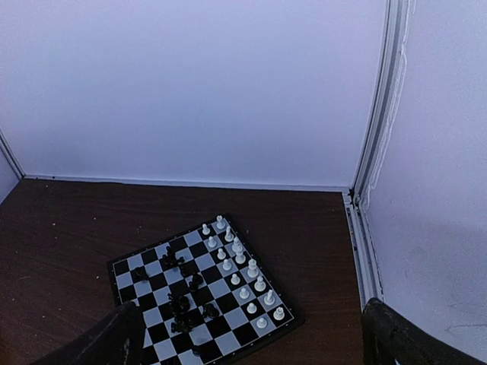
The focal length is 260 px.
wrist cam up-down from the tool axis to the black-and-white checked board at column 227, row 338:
down 27.8 cm
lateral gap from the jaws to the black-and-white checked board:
left 3.4 cm
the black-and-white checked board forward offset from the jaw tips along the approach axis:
16.0 cm
